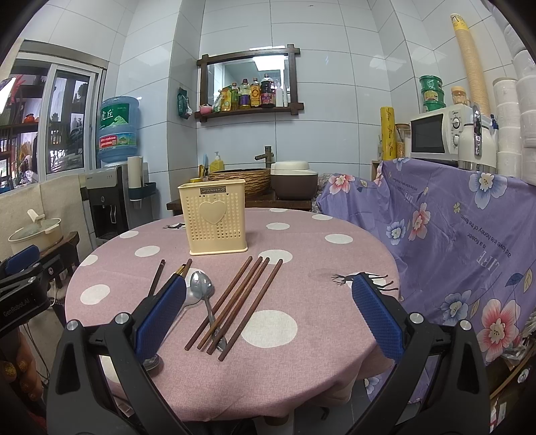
- What's the actual width across the cream perforated utensil holder at (213, 206) in inches?
- 5.1 inches.
- Camera-to-microwave at (436, 130) range in inches?
- 25.6 inches.
- Tell me which of the cream perforated utensil holder at (213, 206) and the metal spoon at (201, 287) sits nearer to the lens.
- The metal spoon.
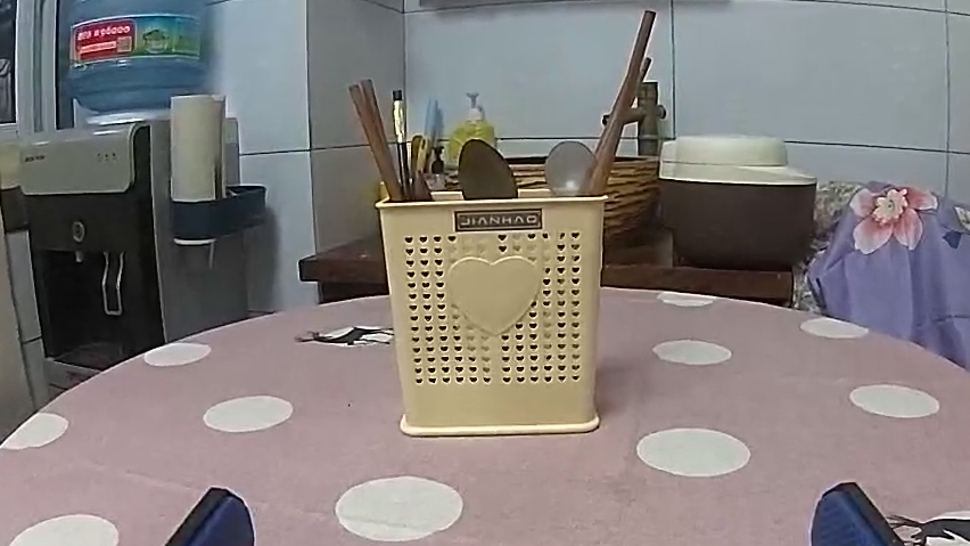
- What's the actual width across the holder at (495, 284) in inches?
- 5.1 inches.
- Camera-to-spoon at (483, 176) range in inches?
- 17.5 inches.
